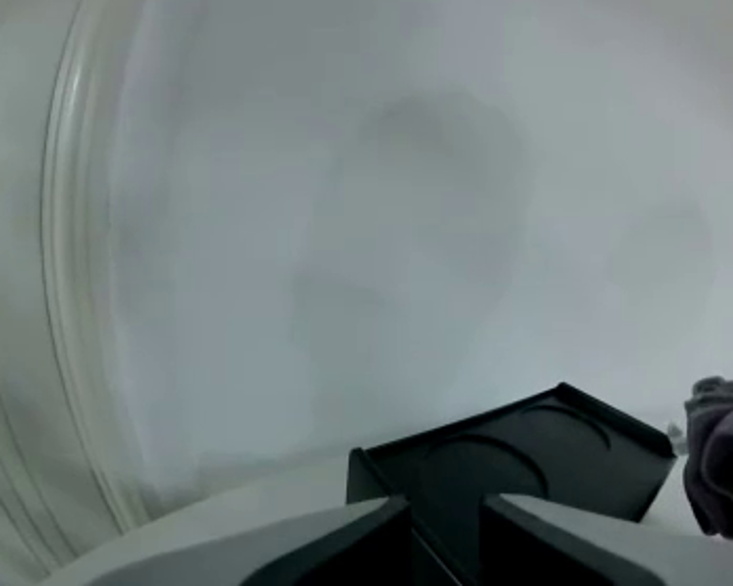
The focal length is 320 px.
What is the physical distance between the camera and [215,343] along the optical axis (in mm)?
331

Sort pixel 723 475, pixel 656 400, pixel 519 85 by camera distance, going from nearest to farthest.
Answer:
pixel 723 475
pixel 519 85
pixel 656 400

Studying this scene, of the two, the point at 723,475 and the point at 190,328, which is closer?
the point at 723,475

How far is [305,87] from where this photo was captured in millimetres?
285

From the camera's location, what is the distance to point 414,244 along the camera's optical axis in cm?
31.7

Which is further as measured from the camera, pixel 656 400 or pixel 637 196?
pixel 656 400

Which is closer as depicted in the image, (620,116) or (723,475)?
(723,475)

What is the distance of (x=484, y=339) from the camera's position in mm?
339

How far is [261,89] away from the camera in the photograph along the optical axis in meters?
0.284

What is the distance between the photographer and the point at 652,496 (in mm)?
137

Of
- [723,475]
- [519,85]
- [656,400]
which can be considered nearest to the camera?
[723,475]

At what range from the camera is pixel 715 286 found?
341 mm

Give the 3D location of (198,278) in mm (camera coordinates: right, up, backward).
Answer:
(-169, 18, -319)

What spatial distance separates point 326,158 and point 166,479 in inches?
16.82

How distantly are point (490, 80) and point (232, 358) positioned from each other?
0.389m

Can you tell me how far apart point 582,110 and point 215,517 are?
61.6 centimetres

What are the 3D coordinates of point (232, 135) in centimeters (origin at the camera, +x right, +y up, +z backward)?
(-13.0, 14.8, -29.3)

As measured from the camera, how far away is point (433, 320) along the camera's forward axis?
33.2 centimetres

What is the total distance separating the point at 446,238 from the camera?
31.6 cm

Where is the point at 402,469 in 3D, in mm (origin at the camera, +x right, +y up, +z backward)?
(18, -105, -170)

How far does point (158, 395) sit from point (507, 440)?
0.370m

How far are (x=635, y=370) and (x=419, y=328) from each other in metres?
0.356

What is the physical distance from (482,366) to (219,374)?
295 mm
